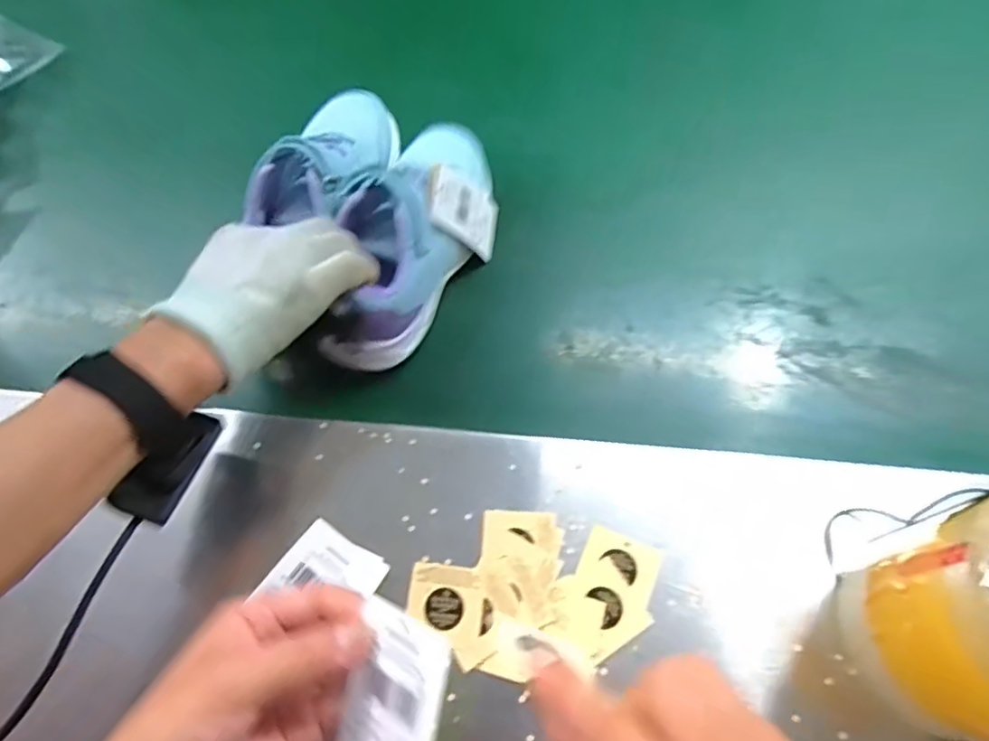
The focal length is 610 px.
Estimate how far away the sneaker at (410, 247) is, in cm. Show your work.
Opposite edges: (483, 148), (317, 348)
Real span across the line of sight ~ 19.0 cm
Apparent span = sqrt((483 - 317)**2 + (348 - 148)**2) = 260 px
Distance from the camera = focal length * real span / apparent span = 610 * 19.0 / 260 = 44.6 cm
